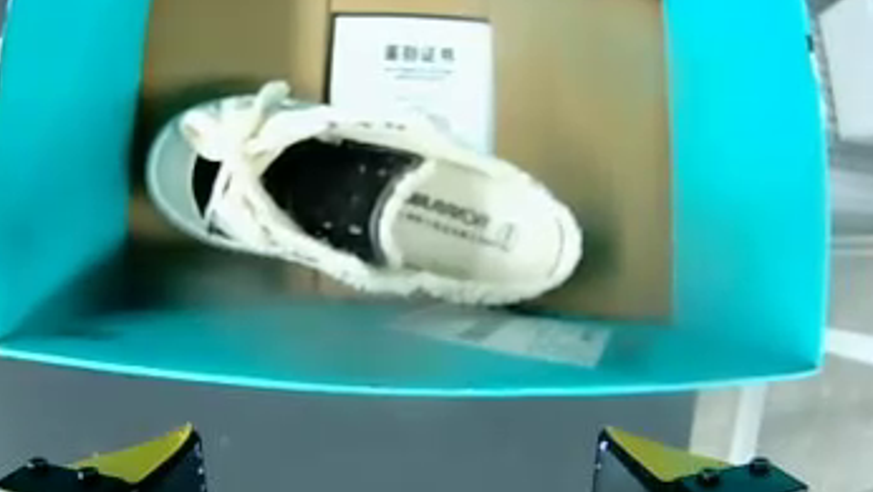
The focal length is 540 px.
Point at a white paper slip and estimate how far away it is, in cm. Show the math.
Location: (397, 64)
Opposite edges: (330, 76), (494, 87)
Span in pixels = √((494 - 330)² + (87 - 76)²) = 164 px
Real span ≈ 11.0 cm
Distance from the camera = focal length × real span / span in pixels = 540 × 11.0 / 164 = 36.2 cm
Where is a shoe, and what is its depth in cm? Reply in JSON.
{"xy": [387, 208], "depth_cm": 25.5}
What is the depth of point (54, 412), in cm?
34.7
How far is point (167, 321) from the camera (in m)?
0.283
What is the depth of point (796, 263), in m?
0.216
